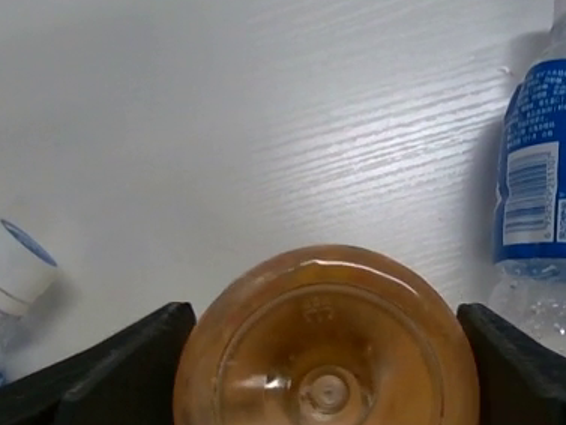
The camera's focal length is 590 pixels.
How far apart, point to point, are pixel [332, 105] and pixel [286, 316]?
[A] 14.6 cm
[B] 25.0 cm
[C] 73.4 cm
[D] 42.8 cm
A
How far apart, point to point, are pixel [305, 56] and pixel [334, 329]?
[A] 25.8 cm
[B] 16.1 cm
B
How far apart, point to point, are pixel [41, 156] and pixel [412, 322]?
[A] 10.4 cm
[B] 19.1 cm
B
How far away does pixel [332, 105] sit from the point where this was shot?
[A] 17.2 cm
[B] 35.2 cm
[C] 50.4 cm
[D] 24.6 cm
D
Tell me how far into the scene pixel [41, 156] sits, measured from the camera.
[A] 25.3 cm
[B] 35.7 cm
A
Distance from camera to pixel [305, 56]: does it exceed 10 cm?
[A] Yes
[B] No
A
Give me the range from the camera to pixel [122, 114].
[A] 25.3 cm
[B] 15.0 cm
A
How far is pixel [334, 329] from me, looking through this camera?
[A] 8.1 cm
[B] 5.6 cm
[C] 11.7 cm
C
